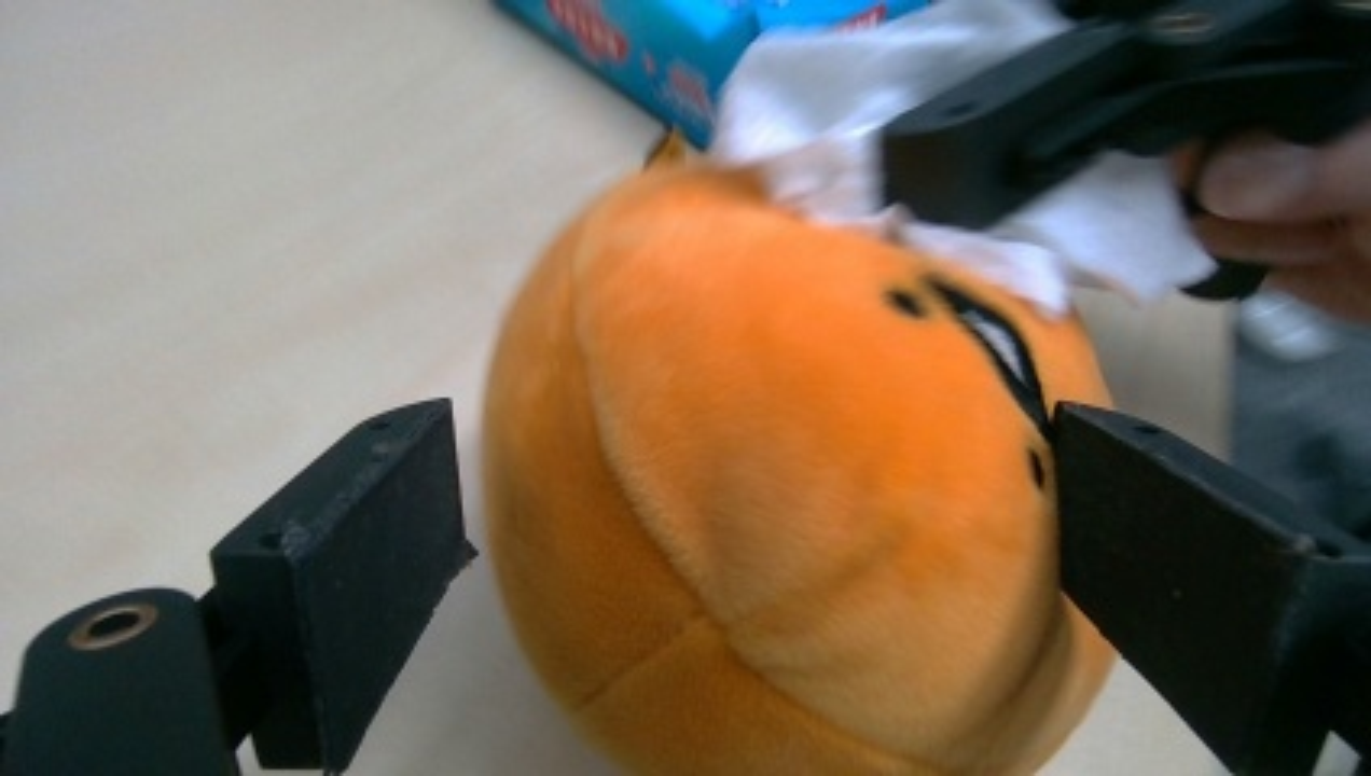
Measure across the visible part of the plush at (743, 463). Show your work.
Physical span: about 7.0 cm
Endpoints: (486, 463), (1049, 463)
Apparent span = 1049 - 486 = 563 px
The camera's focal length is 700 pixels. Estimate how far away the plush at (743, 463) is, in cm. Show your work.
Depth = focal length * physical span / apparent span = 700 * 7.0 / 563 = 8.7 cm
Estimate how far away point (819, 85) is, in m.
0.105
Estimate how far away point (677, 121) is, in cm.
29.3
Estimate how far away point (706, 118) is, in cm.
27.9
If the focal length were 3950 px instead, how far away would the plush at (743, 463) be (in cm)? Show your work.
Depth = focal length * physical span / apparent span = 3950 * 7.0 / 563 = 49.1 cm
